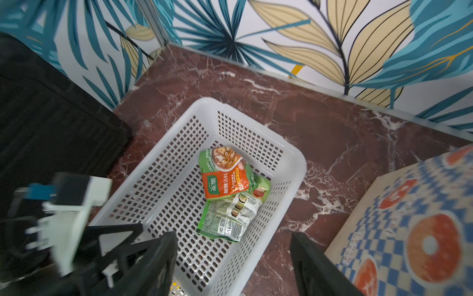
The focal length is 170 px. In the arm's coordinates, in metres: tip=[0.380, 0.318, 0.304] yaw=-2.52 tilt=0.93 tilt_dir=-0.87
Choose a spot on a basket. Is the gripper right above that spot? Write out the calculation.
Basket: pixel (158, 198)
Where the gripper would land: (246, 235)
Error right in the image ≈ -0.204 m
Error up in the image ≈ 0.070 m
Image right, in the arm's axes = (cos(yaw), sin(yaw)) = (cos(-2.52), sin(-2.52)) = (-0.813, -0.582)
Image up, in the arm's axes = (-sin(yaw), cos(yaw)) = (0.582, -0.813)
Move = error right × image right + error up × image up = -0.204 × (-0.813, -0.582) + 0.070 × (0.582, -0.813) = (0.207, 0.062) m
Target = tip + move = (0.380, 0.318) + (0.207, 0.062) = (0.587, 0.380) m
Distance to move = √(0.207² + 0.062²) = 0.216 m
Lined up (within 0.02 m)? 0.216 ≥ 0.02, so no
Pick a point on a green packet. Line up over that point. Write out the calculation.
Green packet: pixel (229, 214)
Where the gripper would land: (246, 235)
Error right in the image ≈ -0.037 m
Error up in the image ≈ 0.038 m
Image right, in the arm's axes = (cos(yaw), sin(yaw)) = (cos(-2.52), sin(-2.52)) = (-0.813, -0.582)
Image up, in the arm's axes = (-sin(yaw), cos(yaw)) = (0.582, -0.813)
Move = error right × image right + error up × image up = -0.037 × (-0.813, -0.582) + 0.038 × (0.582, -0.813) = (0.052, -0.009) m
Target = tip + move = (0.380, 0.318) + (0.052, -0.009) = (0.432, 0.309) m
Distance to move = √(0.052² + (-0.009)²) = 0.053 m
Lined up before moving (within 0.02 m)? 0.053 ≥ 0.02, so no
